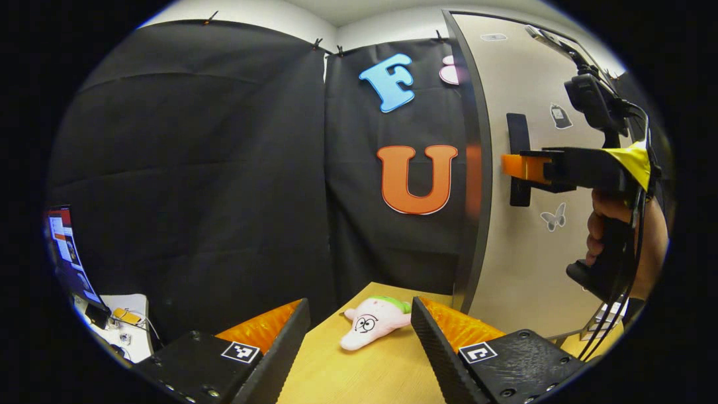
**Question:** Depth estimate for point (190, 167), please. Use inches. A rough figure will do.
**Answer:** ~23 inches.

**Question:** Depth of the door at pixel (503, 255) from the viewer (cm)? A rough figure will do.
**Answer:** ~26 centimetres.

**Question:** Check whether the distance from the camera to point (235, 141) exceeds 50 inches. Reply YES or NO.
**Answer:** NO.

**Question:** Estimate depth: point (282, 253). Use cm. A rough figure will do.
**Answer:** ~86 centimetres.

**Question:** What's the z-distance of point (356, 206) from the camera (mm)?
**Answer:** ~945 millimetres.

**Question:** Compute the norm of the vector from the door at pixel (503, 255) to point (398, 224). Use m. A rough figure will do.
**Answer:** ~0.61 metres.

